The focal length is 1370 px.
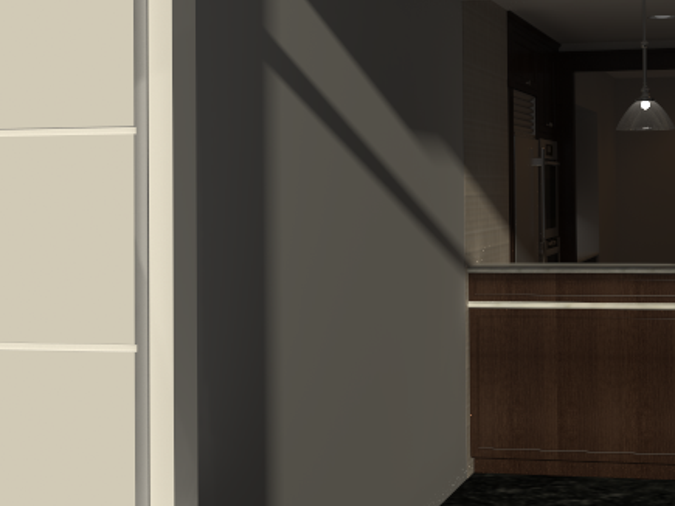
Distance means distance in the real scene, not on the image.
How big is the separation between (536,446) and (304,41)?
3.21 metres

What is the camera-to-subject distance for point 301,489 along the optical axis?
15.5 ft

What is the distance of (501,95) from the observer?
8.10 m

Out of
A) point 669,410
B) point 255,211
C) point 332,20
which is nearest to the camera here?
point 255,211

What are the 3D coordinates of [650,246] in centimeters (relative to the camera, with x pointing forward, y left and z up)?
(1361, -315, 6)

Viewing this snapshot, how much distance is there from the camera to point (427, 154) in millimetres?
6368

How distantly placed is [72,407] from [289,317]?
1217 millimetres

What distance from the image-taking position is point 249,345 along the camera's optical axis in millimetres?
4249

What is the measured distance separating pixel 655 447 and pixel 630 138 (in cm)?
711

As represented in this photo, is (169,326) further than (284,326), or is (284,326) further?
(284,326)

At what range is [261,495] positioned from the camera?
172 inches

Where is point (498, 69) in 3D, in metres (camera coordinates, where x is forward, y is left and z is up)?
(8.01, -0.95, 1.09)

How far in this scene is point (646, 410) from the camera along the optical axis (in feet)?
22.9

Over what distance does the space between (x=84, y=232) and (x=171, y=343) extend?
0.35 m

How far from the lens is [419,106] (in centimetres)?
623

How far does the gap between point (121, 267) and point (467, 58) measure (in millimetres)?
4093

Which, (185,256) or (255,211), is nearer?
(185,256)

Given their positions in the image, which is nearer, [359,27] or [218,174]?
[218,174]

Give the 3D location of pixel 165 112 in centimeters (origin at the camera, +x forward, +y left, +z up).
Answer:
(346, 43, 35)

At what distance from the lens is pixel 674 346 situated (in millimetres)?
6912

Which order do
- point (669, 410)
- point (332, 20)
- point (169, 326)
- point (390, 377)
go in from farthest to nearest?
1. point (669, 410)
2. point (390, 377)
3. point (332, 20)
4. point (169, 326)

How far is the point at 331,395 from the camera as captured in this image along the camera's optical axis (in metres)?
5.02

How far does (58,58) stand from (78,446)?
96 cm
